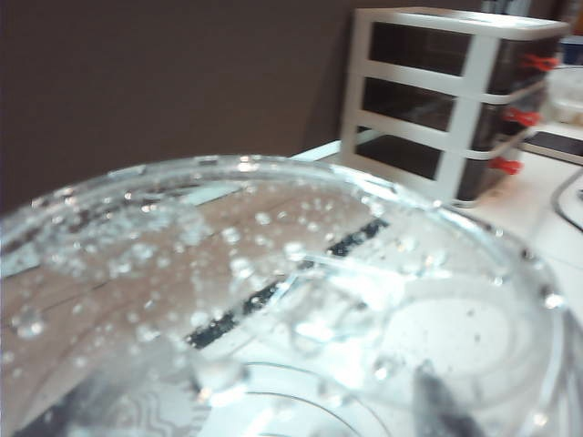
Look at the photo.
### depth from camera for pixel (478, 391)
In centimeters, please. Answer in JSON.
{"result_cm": 22}

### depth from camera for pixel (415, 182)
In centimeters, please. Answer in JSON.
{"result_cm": 42}

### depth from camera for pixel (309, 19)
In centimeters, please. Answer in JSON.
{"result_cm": 37}

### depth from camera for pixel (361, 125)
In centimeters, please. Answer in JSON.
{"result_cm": 44}

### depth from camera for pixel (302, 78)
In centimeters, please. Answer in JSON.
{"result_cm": 39}

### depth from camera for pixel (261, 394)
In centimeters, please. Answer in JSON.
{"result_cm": 21}

